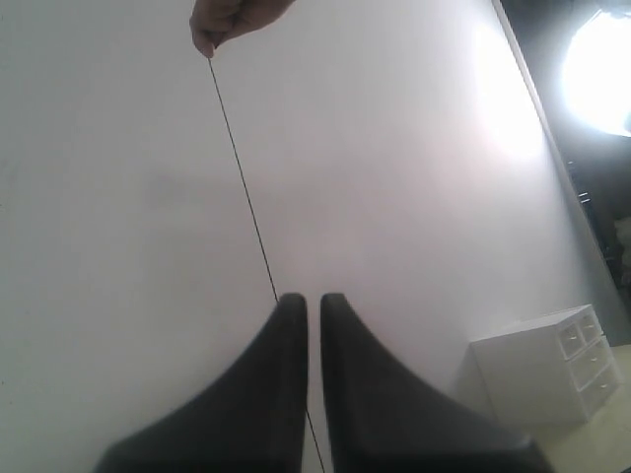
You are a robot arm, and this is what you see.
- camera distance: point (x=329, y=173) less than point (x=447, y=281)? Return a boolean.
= true
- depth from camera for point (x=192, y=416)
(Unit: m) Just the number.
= 0.06
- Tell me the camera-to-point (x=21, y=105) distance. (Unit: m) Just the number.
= 0.73
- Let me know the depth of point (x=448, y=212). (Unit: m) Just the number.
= 1.51
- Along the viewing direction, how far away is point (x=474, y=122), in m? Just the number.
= 1.82
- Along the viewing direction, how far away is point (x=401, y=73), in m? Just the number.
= 1.55
